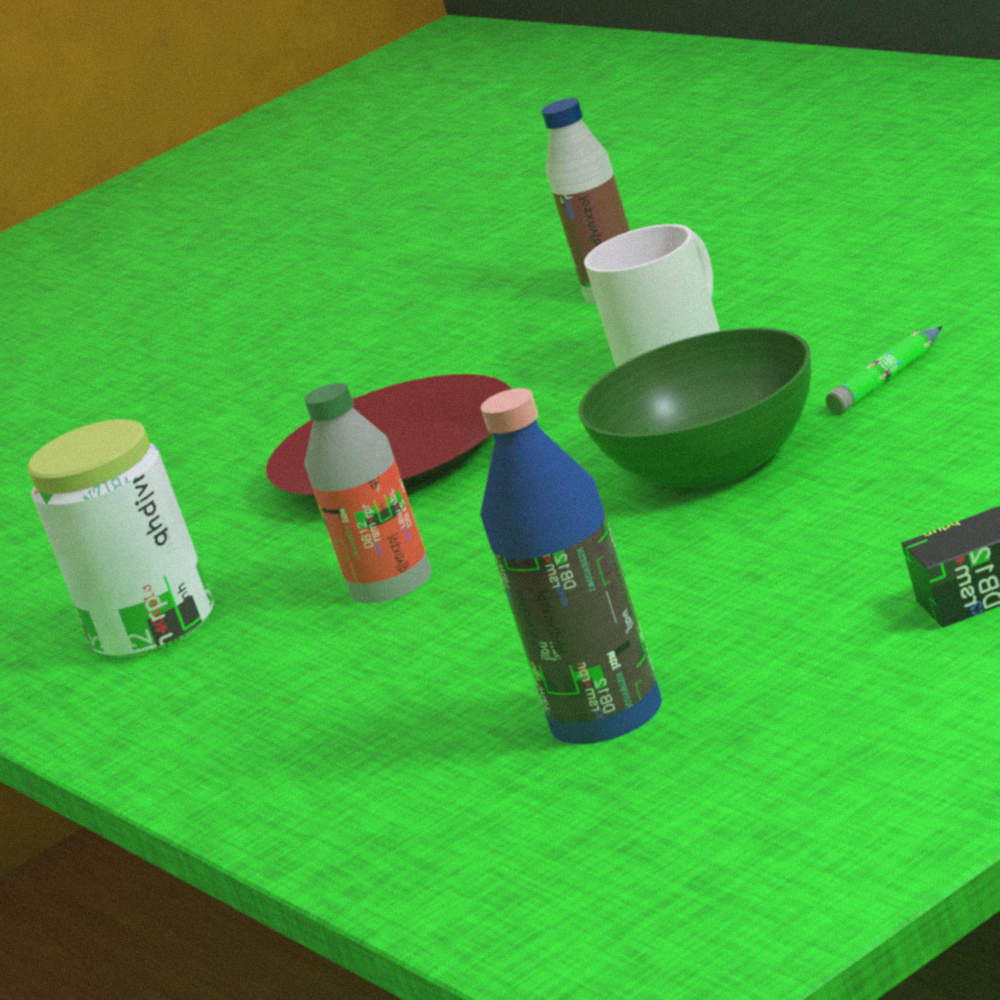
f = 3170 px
(1) depth check: the marker at pixel (881,370) vs the bottle at pixel (563,581), which is farther
Solution: the marker
(2) Quick one: the bowl at pixel (697,397) or the spot at (975,600), which is farther out from the camera?
Solution: the bowl at pixel (697,397)
(3) please estimate depth for the spot at (428,318)
Solution: 2.58 metres
(4) Please give distance of the spot at (975,600) from the marker at pixel (881,370).
Solution: 0.37 metres
(5) How far into the scene is the spot at (672,381), counting from the camera?
Solution: 2.20 metres
(6) Who is nearer to the camera, the spot at (262,163) or the spot at (336,419)?
Solution: the spot at (336,419)
(7) Can you tell how far the spot at (773,448) is from the camera?
Solution: 2.09 metres
